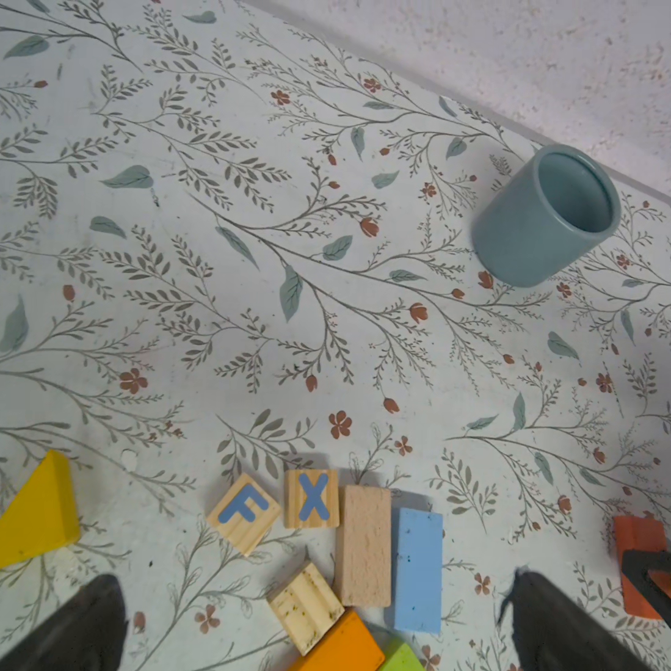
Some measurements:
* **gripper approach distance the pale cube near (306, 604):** 3.1 inches
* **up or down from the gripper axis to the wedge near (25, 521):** Down
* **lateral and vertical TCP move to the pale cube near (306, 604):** Left by 0.3 inches and down by 4.6 inches
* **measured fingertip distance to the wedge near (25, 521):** 6.2 inches
